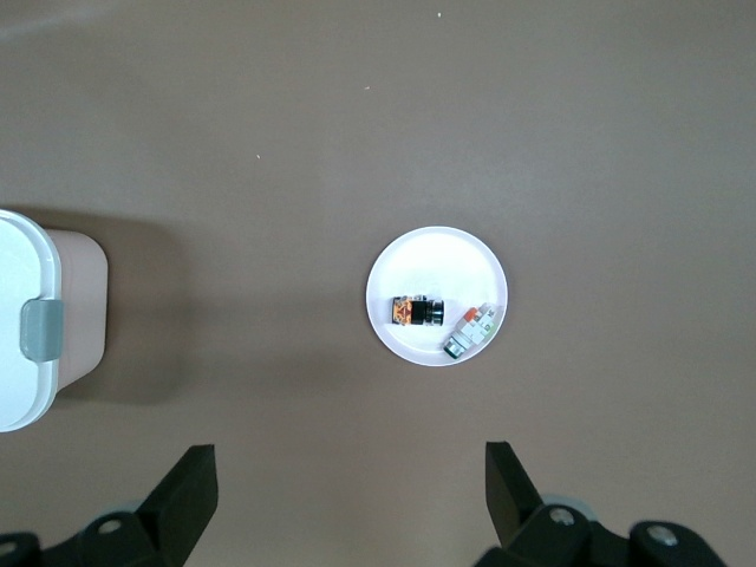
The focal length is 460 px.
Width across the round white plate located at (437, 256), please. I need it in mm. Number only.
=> 186
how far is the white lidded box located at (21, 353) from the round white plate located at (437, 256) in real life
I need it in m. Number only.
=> 0.48
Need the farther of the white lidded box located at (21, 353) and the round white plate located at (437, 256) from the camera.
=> round white plate
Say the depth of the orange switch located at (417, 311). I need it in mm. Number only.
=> 590
